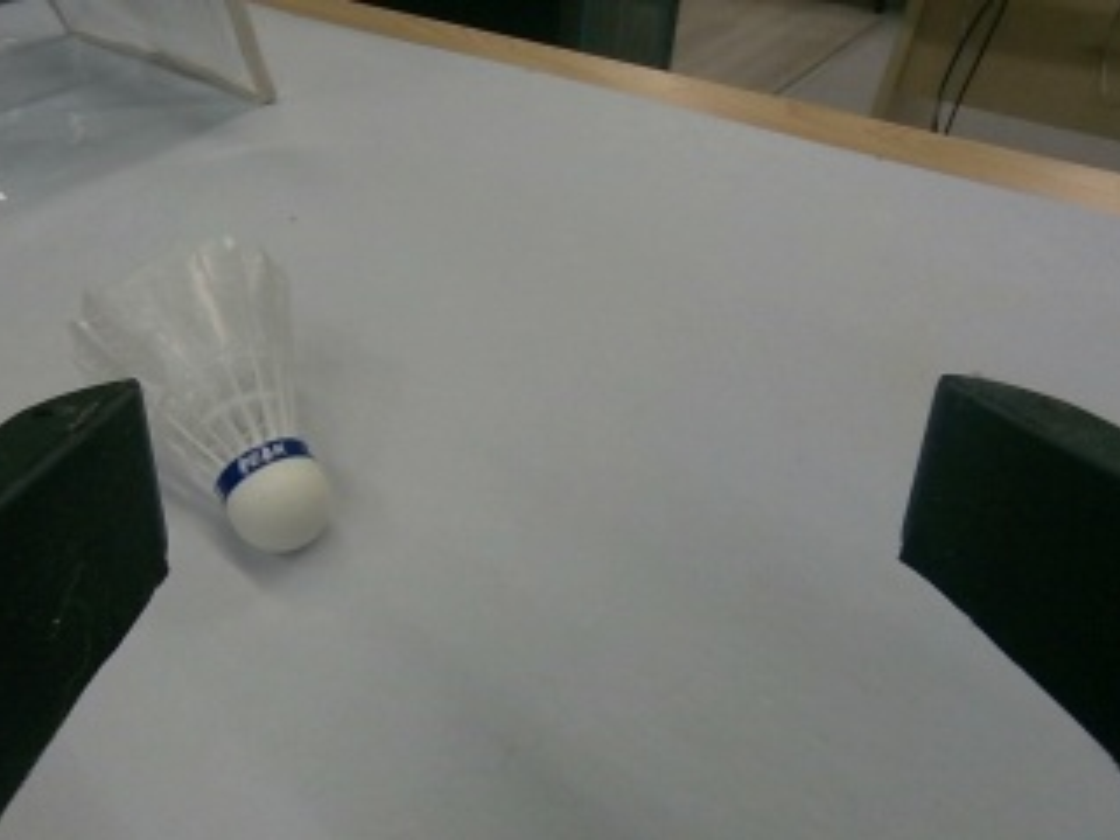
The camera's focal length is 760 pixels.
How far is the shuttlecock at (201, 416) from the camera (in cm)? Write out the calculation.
Real span ≈ 6.7 cm
Edge pixels: (166, 256), (221, 505)
Span in pixels = √((221 − 166)² + (505 − 256)²) = 255 px
Depth = focal length × real span ÷ span in pixels = 760 × 6.7 ÷ 255 = 20.0 cm
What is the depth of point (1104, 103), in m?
1.117
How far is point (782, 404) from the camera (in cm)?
23.5
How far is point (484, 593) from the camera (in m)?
0.188
